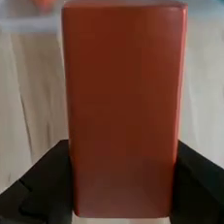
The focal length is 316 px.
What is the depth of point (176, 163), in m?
0.086
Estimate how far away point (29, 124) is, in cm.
29.5
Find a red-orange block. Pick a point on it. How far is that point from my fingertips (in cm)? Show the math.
Where the fingertips would meet: pixel (116, 152), depth ≈ 10.9 cm
Red-orange block: pixel (123, 98), depth ≈ 7.7 cm
Ahead = object depth - fingertip depth = 7.7 - 10.9 = -3.2 cm
Right of the fingertips ≈ -0.1 cm
Down from the fingertips ≈ -1.9 cm
Total distance = √(ahead² + right² + down²) = √((-3.2)² + (-0.1)² + (-1.9)²) = 3.7 cm
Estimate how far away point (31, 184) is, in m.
0.072
